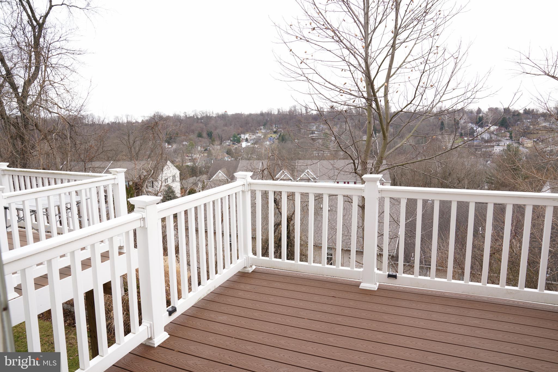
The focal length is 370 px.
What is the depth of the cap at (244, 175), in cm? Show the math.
Edge pixels: (233, 175), (253, 173)
True size ≈ 19.1 cm
Apparent size = √((253 − 233)² + (175 − 173)²) = 20 px
Depth = focal length × true size ÷ apparent size = 370 × 19.1 ÷ 20 = 353.4 cm
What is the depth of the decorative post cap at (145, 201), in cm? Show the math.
Edge pixels: (130, 203), (161, 197)
True size ≈ 20.3 cm
Apparent size = √((161 − 130)² + (203 − 197)²) = 32 px
Depth = focal length × true size ÷ apparent size = 370 × 20.3 ÷ 32 = 234.7 cm
